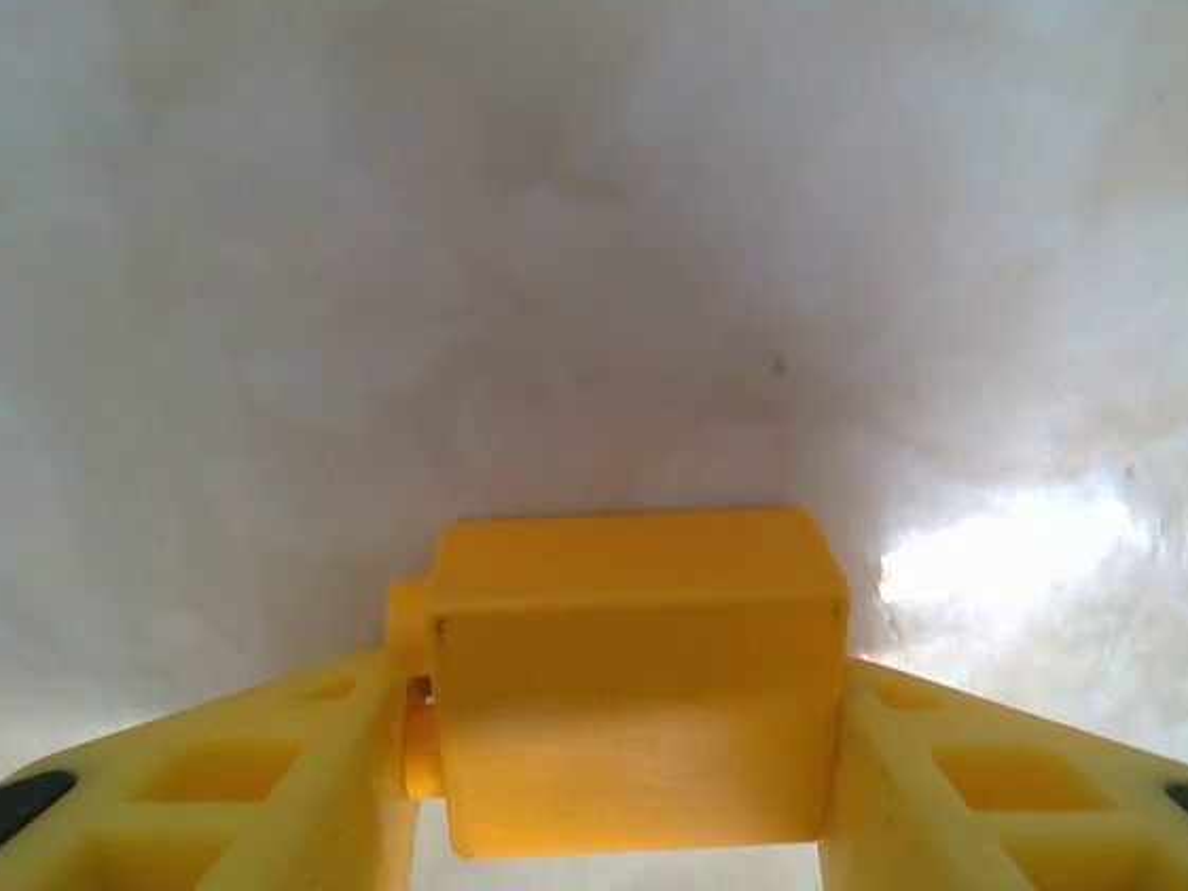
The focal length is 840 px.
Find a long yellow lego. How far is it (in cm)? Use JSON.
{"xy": [606, 684], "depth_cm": 7.6}
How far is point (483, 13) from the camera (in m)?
0.070
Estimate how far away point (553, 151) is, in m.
0.074
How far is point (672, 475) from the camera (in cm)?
8.7
